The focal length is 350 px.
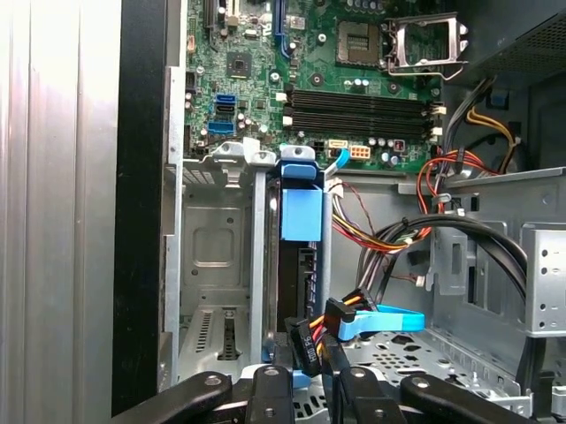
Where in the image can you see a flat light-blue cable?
[379, 320]

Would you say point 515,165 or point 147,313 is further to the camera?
point 515,165

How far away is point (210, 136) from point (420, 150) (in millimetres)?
202

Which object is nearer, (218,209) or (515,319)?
(515,319)

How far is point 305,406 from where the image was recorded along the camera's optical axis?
0.180 metres

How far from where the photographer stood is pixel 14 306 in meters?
0.303

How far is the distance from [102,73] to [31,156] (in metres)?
0.096

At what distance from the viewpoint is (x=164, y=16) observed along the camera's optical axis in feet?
0.497

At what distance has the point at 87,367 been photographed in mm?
312

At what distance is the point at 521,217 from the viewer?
24.6 centimetres

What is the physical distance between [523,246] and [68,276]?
1.204 feet

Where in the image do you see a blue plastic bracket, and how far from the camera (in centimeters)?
(301, 212), 17.9 centimeters

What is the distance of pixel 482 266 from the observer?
0.347 m

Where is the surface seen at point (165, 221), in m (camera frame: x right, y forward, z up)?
(-0.053, 0.157, -0.002)

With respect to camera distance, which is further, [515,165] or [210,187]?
[515,165]

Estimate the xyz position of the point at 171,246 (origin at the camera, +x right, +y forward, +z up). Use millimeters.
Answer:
(-51, 160, -14)

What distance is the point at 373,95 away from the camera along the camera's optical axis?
334 millimetres

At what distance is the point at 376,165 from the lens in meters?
0.336

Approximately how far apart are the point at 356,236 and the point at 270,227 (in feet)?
0.371
